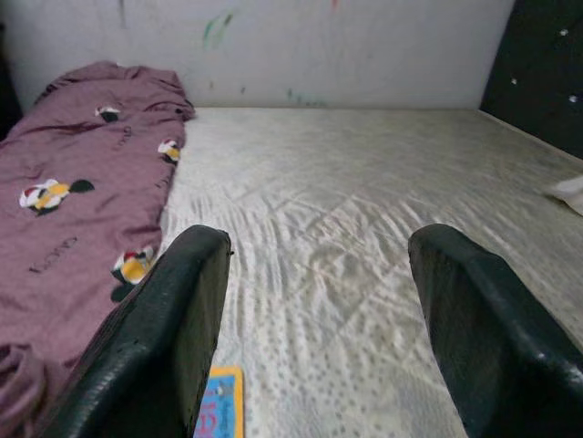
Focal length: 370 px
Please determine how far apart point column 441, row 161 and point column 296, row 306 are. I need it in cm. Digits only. 72.3
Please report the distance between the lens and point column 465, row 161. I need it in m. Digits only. 1.074
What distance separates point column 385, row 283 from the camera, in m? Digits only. 0.618
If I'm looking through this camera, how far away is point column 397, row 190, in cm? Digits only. 90.0
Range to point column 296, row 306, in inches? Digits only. 22.3
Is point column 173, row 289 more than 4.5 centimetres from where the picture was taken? yes
